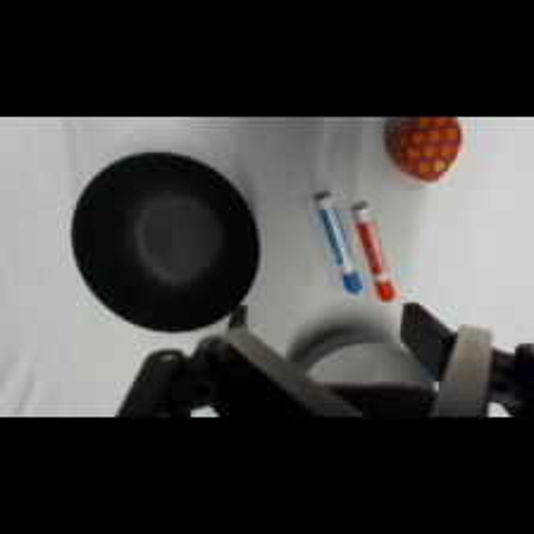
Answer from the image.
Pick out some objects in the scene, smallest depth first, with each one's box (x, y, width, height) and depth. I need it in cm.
orange patterned ball: [389, 117, 73, 64], 26.5 cm
blue marker: [317, 193, 45, 100], 31.4 cm
red marker: [355, 205, 41, 98], 32.4 cm
black bowl: [72, 153, 188, 178], 32.6 cm

